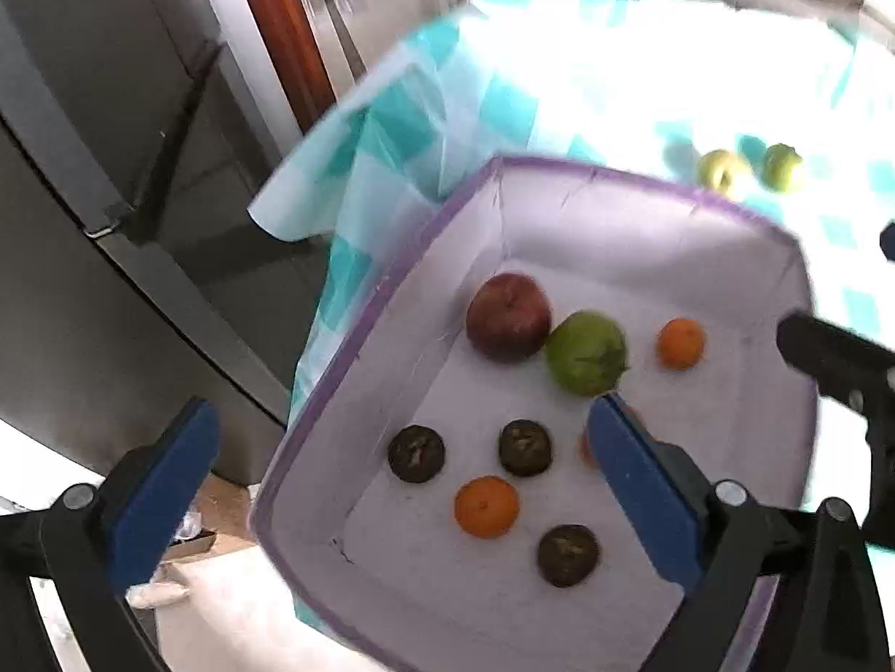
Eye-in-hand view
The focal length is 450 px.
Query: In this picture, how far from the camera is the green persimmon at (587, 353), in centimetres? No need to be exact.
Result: 27 centimetres.
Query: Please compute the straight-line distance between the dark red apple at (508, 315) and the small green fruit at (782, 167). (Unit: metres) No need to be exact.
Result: ~0.38 metres
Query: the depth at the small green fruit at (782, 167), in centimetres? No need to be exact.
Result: Roughly 36 centimetres from the viewpoint.
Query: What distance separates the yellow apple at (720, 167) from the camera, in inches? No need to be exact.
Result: It's about 14 inches away.
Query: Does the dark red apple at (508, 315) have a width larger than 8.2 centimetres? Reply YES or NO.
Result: NO.
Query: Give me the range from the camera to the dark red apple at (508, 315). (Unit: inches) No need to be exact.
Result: It's roughly 12 inches from the lens.
